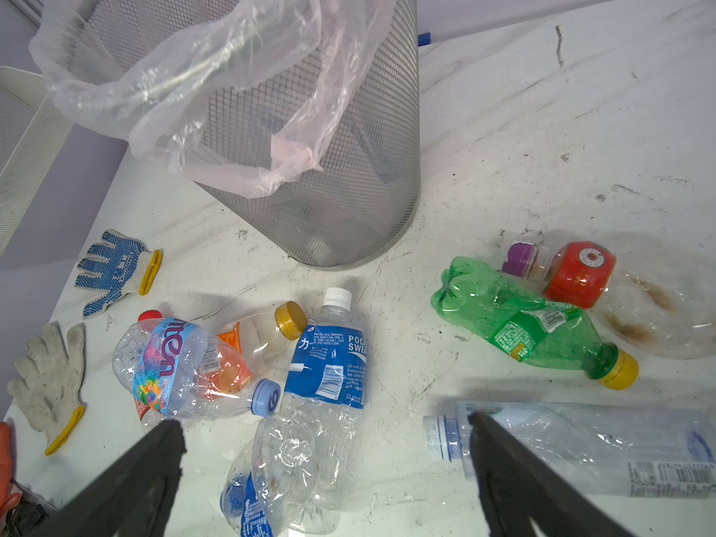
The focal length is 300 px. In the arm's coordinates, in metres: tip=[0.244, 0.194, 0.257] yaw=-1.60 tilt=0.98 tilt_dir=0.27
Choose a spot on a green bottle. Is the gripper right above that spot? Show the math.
Green bottle: pixel (525, 326)
Spot straight below the gripper: (418, 421)
Offset right in the picture: about 0.105 m
Offset up in the picture: about 0.070 m
Picture right, in the arm's axes = (cos(yaw), sin(yaw)) = (cos(-1.60), sin(-1.60)) = (-0.029, -1.000)
Picture up, in the arm's axes = (-sin(yaw), cos(yaw)) = (1.000, -0.029)
Move = offset right * picture right + offset up * picture up = 0.105 * (-0.029, -1.000) + 0.070 * (1.000, -0.029) = (0.067, -0.107) m
Target = tip + move = (0.244, 0.194) + (0.067, -0.107) = (0.311, 0.087) m
Distance to move = sqrt(0.067^2 + (-0.107)^2) = 0.126 m
Lined up (within 0.02 m)? 0.126 >= 0.02, so no
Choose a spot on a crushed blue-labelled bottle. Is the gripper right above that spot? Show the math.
Crushed blue-labelled bottle: pixel (296, 464)
Spot straight below the gripper: (418, 421)
Offset right in the picture: about -0.088 m
Offset up in the picture: about -0.028 m
Picture right, in the arm's axes = (cos(yaw), sin(yaw)) = (cos(-1.60), sin(-1.60)) = (-0.029, -1.000)
Picture up, in the arm's axes = (-sin(yaw), cos(yaw)) = (1.000, -0.029)
Move = offset right * picture right + offset up * picture up = -0.088 * (-0.029, -1.000) + (-0.028) * (1.000, -0.029) = (-0.025, 0.089) m
Target = tip + move = (0.244, 0.194) + (-0.025, 0.089) = (0.219, 0.283) m
Distance to move = sqrt((-0.025)^2 + 0.089^2) = 0.092 m
Lined up (within 0.02 m)? 0.092 >= 0.02, so no
